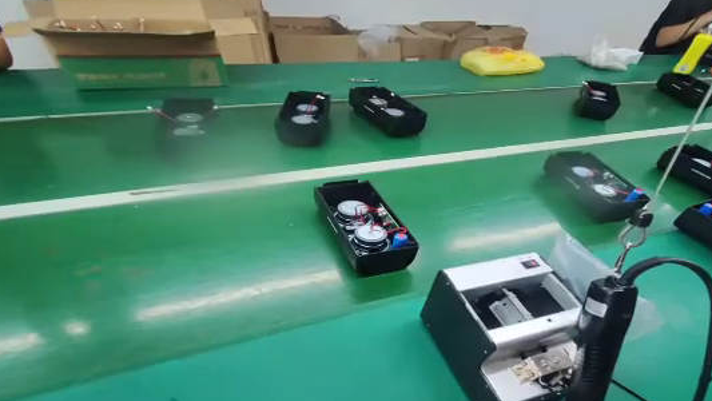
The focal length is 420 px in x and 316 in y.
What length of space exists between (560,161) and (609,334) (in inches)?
25.42

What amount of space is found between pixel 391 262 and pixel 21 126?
93.3 cm

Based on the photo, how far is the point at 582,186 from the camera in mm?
804

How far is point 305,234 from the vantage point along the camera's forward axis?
27.64 inches

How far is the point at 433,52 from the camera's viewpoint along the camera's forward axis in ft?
9.847

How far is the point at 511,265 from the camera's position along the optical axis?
0.436m

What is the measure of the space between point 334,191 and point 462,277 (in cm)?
33.8

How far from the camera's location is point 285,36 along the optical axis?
291.4 cm

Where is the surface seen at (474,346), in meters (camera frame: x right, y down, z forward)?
(0.119, 0.195, 0.388)

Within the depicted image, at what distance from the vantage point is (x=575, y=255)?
430 millimetres

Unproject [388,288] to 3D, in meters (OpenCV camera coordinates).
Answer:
(0.049, 0.175, 0.608)

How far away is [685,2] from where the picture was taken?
1.946 m

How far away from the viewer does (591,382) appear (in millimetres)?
338

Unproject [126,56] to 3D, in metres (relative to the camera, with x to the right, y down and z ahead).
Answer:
(-0.531, -0.435, 1.170)

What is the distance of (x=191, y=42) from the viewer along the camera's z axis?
1.180 m
